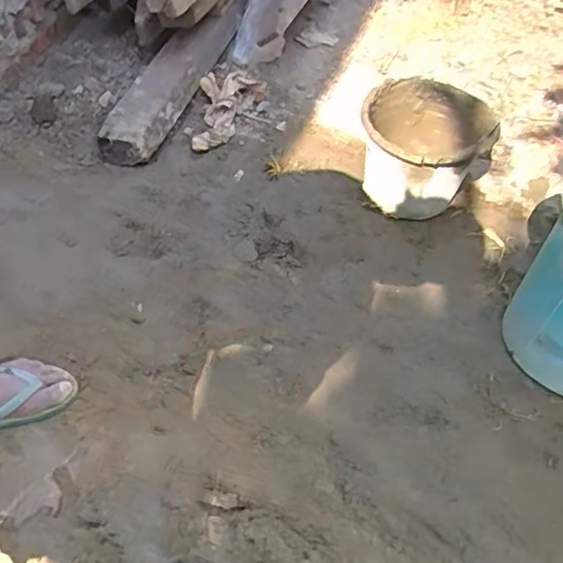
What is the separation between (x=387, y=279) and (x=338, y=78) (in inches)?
27.06

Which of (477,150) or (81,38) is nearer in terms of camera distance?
(477,150)

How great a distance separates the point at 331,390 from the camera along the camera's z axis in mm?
1054

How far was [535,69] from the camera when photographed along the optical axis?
171.6 centimetres

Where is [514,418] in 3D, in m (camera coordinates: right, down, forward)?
(0.421, 0.248, 1.048)

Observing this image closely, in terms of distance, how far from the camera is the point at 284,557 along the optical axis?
63.3 cm

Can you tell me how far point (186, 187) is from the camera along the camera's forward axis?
1.375 metres

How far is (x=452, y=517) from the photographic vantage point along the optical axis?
3.046ft

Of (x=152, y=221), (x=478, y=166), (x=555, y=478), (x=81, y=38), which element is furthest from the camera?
(x=81, y=38)

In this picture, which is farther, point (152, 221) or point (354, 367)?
point (152, 221)

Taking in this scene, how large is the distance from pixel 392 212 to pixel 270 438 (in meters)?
0.623

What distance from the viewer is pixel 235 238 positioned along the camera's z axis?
1.270 meters

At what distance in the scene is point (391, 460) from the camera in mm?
980

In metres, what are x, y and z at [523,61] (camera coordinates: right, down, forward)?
(0.717, -0.651, 1.720)

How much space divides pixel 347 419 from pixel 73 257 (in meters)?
0.654

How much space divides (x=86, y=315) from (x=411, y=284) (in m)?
0.667

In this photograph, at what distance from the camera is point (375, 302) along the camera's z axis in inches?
46.44

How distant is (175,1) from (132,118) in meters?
0.298

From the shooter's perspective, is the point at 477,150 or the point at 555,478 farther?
the point at 477,150

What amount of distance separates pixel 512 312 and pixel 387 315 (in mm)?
249

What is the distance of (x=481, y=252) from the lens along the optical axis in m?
1.271

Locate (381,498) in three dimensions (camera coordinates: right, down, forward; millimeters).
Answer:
(157, 342, 914)

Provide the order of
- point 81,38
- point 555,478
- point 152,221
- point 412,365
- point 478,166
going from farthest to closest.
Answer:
point 81,38 → point 478,166 → point 152,221 → point 412,365 → point 555,478
